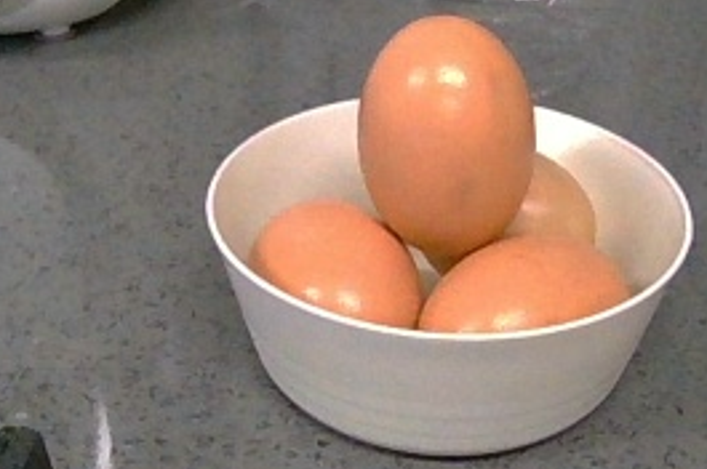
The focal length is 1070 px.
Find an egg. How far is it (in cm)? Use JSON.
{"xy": [444, 102], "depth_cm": 23.9}
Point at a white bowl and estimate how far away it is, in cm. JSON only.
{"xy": [404, 390], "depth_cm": 23.1}
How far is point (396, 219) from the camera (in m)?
0.256
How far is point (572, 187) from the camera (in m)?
0.287
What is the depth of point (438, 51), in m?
0.244
